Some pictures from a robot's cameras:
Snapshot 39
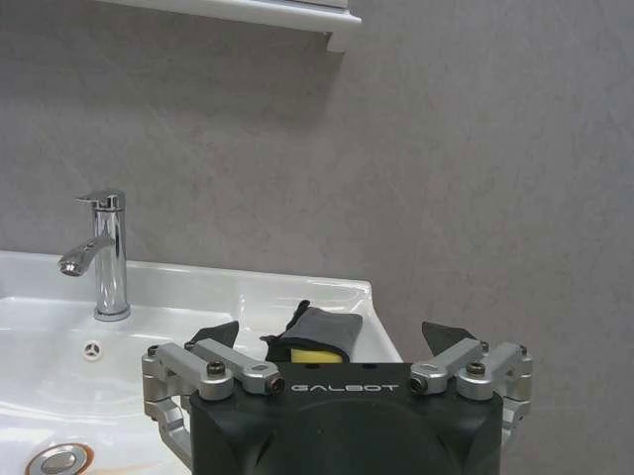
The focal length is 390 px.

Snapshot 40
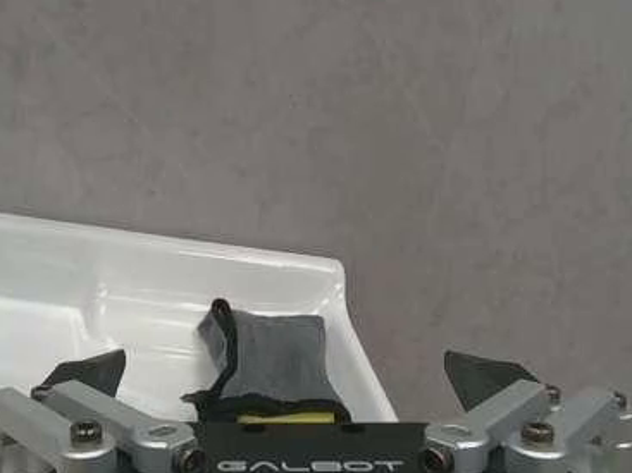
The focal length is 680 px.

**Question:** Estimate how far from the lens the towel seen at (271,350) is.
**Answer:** approx. 0.519 m

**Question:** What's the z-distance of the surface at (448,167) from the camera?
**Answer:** approx. 0.642 m

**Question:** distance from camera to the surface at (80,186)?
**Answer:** approx. 0.566 m

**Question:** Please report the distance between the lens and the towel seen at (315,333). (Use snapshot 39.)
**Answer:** approx. 0.513 m

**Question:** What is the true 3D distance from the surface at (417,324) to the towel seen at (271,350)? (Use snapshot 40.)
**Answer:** approx. 0.234 m

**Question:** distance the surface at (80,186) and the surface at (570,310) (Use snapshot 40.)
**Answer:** approx. 0.521 m

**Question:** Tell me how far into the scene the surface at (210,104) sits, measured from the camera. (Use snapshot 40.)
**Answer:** approx. 0.565 m

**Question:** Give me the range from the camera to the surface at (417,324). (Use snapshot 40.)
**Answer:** approx. 0.708 m

